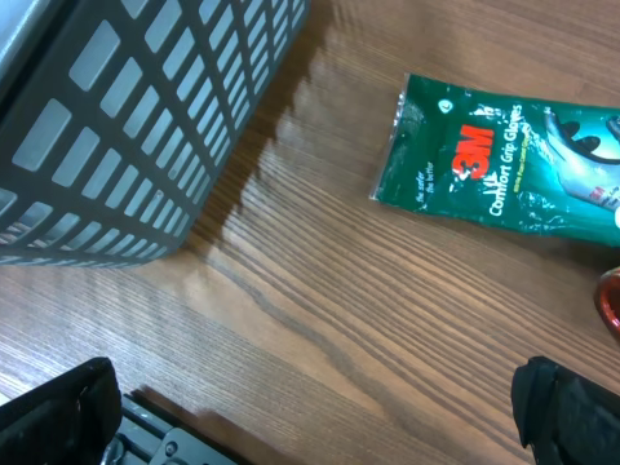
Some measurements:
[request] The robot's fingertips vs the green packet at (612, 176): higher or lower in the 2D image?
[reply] lower
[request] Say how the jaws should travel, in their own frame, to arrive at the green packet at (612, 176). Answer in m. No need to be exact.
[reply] 0.24 meters right, 0.04 meters down, 0.26 meters forward
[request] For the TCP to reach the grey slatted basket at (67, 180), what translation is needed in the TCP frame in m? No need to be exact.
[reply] 0.11 meters left, 0.01 meters up, 0.10 meters forward
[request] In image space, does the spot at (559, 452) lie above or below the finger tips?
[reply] below
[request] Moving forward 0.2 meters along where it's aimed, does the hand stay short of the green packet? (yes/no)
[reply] yes
